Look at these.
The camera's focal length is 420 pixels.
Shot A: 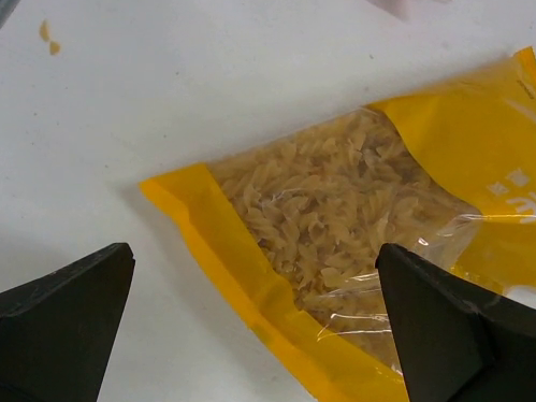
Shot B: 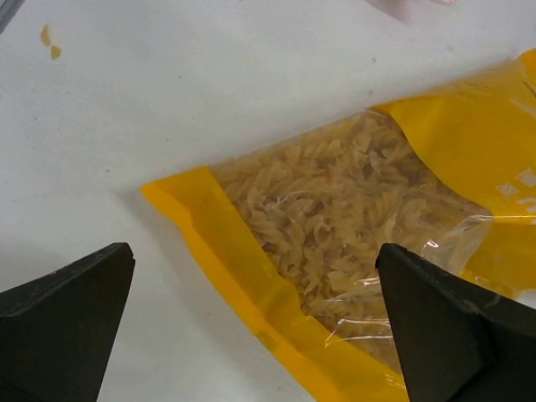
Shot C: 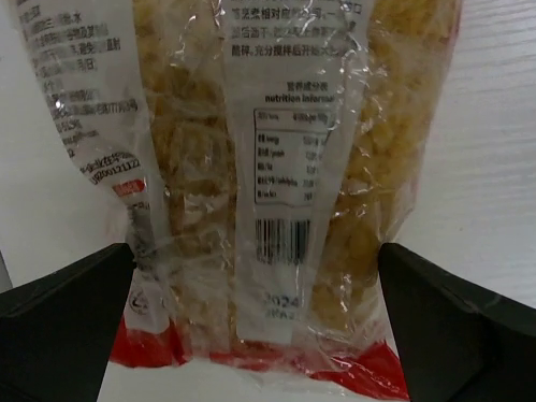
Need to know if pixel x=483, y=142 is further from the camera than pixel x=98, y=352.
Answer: Yes.
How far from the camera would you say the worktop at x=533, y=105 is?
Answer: 15.0 centimetres.
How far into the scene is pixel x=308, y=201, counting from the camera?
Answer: 12.4 centimetres.
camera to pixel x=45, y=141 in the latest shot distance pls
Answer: 20.8 centimetres.
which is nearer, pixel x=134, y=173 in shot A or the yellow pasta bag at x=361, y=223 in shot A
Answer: The yellow pasta bag at x=361, y=223 in shot A.
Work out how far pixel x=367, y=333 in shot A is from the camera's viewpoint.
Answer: 19.9 centimetres.
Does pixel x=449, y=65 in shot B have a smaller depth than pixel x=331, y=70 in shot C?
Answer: No.
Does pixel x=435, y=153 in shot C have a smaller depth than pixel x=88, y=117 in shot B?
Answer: Yes.
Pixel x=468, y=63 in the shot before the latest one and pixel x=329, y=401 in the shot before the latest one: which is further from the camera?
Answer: Pixel x=468, y=63 in the shot before the latest one.
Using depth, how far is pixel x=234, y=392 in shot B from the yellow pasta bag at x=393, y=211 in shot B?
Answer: 13.5 centimetres.
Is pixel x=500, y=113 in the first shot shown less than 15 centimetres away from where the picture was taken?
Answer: No.
